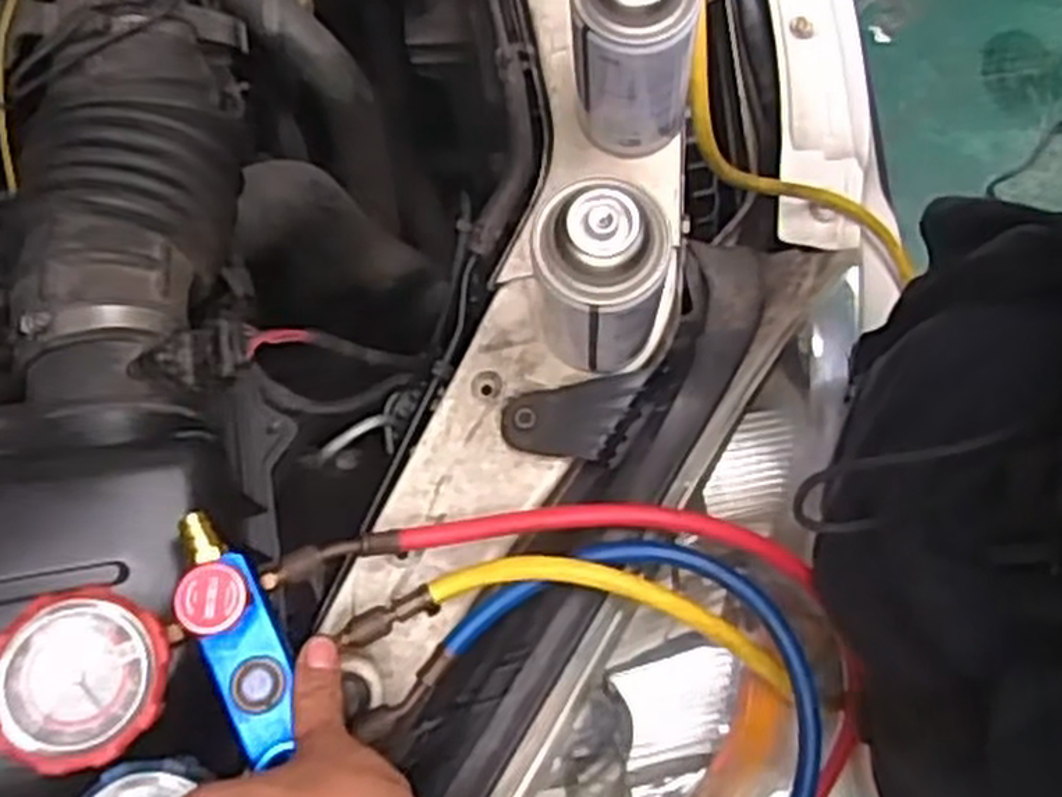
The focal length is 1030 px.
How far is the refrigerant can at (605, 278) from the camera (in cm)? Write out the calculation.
Endpoints: (605, 180), (605, 377)
Actual span ≈ 9.6 cm
Span in the image = 377 - 180 = 197 px
Distance from the camera = focal length × actual span / span in the image = 1030 × 9.6 / 197 = 50.2 cm
